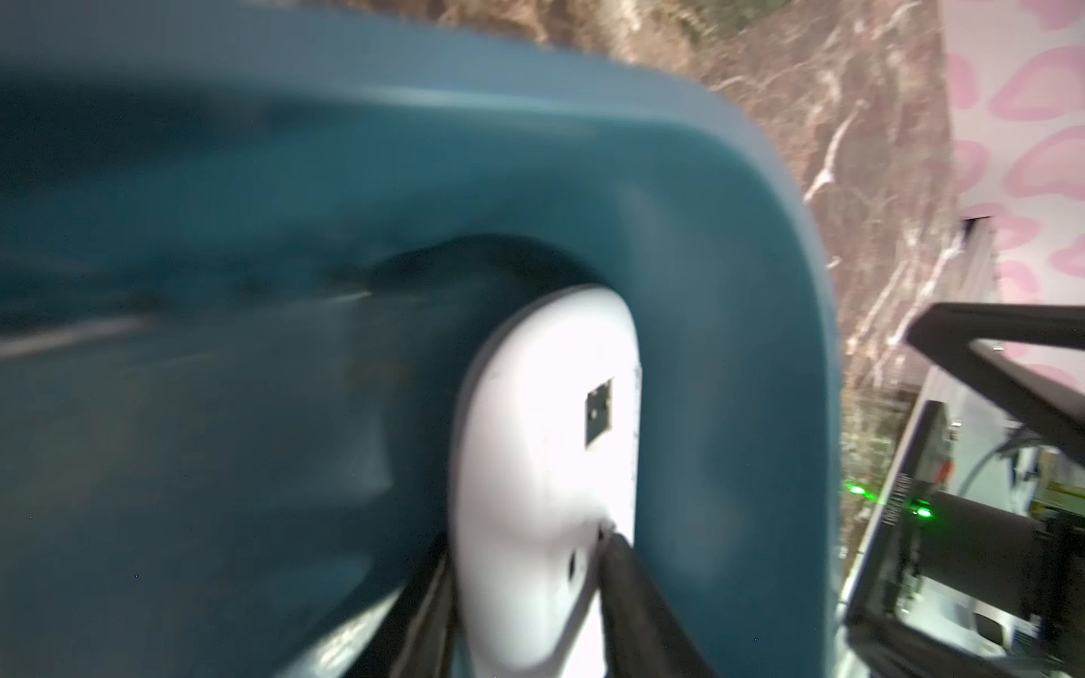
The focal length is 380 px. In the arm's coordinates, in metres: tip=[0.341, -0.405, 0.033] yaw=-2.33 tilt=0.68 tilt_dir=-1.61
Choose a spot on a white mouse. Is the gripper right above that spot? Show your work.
White mouse: pixel (539, 440)
Spot straight below the gripper: (530, 552)
Gap right in the image ≈ -0.008 m, ignoring height (the point only appears right of the landing spot because of the viewpoint)
Gap up in the image ≈ 0.032 m
Image right, in the arm's axes = (cos(yaw), sin(yaw)) = (cos(-2.33), sin(-2.33)) = (-0.688, -0.725)
Image up, in the arm's axes = (-sin(yaw), cos(yaw)) = (0.725, -0.688)
Move = gap right × image right + gap up × image up = -0.008 × (-0.688, -0.725) + 0.032 × (0.725, -0.688) = (0.029, -0.016) m
Goal = tip + move = (0.341, -0.405) + (0.029, -0.016) = (0.370, -0.421) m
Length of the move = √(0.029² + (-0.016)²) = 0.033 m
Lined up (within 0.02 m)? 0.033 ≥ 0.02, so no
